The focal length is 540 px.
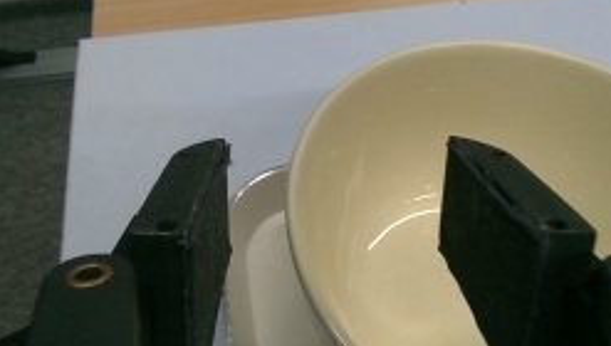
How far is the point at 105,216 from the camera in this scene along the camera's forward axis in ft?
0.652

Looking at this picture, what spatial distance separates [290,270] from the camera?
0.620ft

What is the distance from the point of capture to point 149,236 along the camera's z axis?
0.070m

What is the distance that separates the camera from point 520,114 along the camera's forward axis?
6.85 inches

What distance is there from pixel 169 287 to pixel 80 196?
148mm

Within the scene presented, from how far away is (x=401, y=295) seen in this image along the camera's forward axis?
0.188 meters

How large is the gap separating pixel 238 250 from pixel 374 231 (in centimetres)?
5.0

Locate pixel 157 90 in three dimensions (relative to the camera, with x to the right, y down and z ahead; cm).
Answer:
(-6.8, -3.8, 23.9)

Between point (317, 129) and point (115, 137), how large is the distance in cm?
11.5

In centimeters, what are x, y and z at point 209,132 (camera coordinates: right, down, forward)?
(-4.1, -1.8, 22.6)

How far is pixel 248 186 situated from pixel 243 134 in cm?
4.5

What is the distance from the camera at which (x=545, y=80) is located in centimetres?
16.7

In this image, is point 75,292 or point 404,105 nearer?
point 75,292

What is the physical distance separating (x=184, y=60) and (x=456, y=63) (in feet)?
0.447

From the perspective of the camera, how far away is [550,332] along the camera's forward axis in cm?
7.5

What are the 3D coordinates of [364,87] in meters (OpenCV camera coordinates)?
(0.017, -0.025, 0.154)

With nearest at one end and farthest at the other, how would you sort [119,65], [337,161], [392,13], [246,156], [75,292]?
[75,292] < [337,161] < [246,156] < [119,65] < [392,13]

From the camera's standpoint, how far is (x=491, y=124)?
0.583 feet

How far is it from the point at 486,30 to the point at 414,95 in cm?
13.3

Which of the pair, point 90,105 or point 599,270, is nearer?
point 599,270

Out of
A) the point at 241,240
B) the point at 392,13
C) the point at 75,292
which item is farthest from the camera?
the point at 392,13

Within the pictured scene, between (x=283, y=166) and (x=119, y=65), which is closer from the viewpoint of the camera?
(x=283, y=166)

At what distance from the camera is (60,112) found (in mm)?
1052
